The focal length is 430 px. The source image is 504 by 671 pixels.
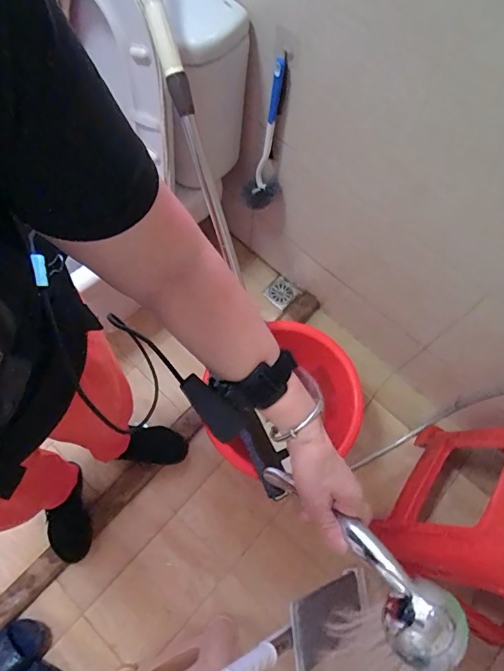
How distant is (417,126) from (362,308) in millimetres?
542

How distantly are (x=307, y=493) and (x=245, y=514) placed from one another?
2.398 ft

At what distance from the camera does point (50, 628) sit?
3.302ft

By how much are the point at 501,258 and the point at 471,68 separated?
312mm

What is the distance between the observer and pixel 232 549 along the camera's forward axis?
3.446 feet

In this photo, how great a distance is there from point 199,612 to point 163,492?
28.9 cm

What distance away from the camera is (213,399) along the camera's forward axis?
40.1 centimetres

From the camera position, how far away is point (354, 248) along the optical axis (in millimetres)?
1004

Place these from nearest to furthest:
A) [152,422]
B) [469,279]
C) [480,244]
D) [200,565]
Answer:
[480,244], [469,279], [200,565], [152,422]

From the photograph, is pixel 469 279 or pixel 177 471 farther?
pixel 177 471

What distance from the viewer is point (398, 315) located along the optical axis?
41.78 inches

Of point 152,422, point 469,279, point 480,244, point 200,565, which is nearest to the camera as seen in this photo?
point 480,244

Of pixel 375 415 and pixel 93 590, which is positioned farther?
pixel 375 415

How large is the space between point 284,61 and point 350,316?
2.213ft

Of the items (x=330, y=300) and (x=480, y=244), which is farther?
(x=330, y=300)

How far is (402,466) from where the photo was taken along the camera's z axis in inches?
48.40

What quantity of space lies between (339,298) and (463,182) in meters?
0.566

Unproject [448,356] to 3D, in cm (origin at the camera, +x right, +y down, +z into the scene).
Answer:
(46.6, 5.1, 102.8)

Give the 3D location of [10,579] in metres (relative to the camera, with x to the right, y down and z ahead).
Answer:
(-0.590, 0.598, 1.057)

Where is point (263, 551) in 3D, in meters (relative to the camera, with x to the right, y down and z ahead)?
(0.028, 0.518, 1.038)

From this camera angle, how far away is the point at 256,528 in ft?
3.468

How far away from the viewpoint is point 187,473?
1105 mm

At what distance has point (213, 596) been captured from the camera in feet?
3.416
